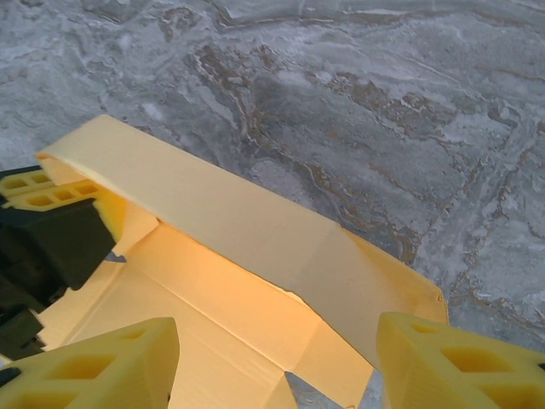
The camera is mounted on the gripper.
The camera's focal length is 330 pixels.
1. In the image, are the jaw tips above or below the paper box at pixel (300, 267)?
below
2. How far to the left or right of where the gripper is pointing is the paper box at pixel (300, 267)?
0.9 centimeters to the right
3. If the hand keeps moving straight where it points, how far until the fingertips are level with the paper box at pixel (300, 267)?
around 3.6 centimeters
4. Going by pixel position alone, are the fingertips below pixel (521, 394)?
no
